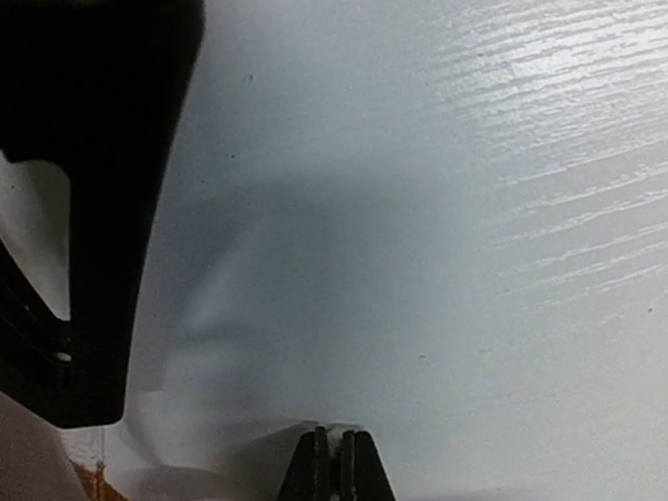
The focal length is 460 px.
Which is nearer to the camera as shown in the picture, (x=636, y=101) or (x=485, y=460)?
(x=636, y=101)

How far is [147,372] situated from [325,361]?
4.7 centimetres

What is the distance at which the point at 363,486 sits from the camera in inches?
2.91

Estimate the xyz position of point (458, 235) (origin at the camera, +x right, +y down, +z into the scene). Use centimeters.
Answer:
(2.3, -0.3, 8.6)

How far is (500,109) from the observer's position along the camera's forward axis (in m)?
0.079

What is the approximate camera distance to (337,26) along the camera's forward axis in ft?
0.269

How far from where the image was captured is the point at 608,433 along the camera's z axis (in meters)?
0.087

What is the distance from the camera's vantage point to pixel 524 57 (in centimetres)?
7.6

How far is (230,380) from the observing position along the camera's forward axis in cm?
10.3

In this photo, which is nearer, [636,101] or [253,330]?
[636,101]

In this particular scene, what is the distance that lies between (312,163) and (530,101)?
43mm

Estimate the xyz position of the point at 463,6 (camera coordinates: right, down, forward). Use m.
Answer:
(0.024, -0.046, 0.076)

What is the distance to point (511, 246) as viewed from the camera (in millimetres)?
84

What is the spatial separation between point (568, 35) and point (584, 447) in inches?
3.46

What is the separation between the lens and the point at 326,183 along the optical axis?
8.9cm

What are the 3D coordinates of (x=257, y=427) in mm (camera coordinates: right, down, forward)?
(-18, 42, 105)

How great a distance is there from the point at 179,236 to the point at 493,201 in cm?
6.6

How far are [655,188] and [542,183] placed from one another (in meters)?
0.024

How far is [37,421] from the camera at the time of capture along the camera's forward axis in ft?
0.411

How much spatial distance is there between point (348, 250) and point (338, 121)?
0.082ft
